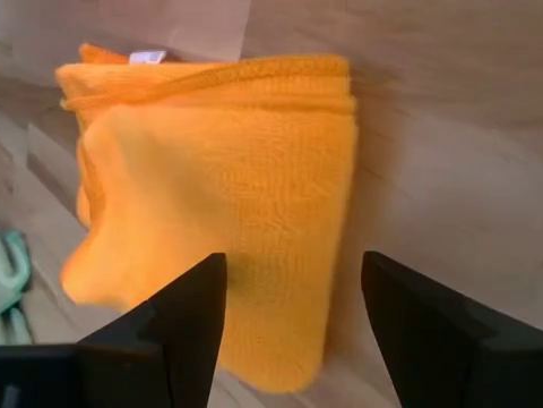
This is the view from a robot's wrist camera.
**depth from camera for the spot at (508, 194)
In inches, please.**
3.7

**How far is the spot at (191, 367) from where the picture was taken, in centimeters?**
7.2

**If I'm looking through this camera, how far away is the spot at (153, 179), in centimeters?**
14.4

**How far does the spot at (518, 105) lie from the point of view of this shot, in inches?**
3.6

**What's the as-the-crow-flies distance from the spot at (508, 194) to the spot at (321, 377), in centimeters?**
9.0

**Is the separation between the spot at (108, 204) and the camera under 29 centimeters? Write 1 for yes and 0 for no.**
1

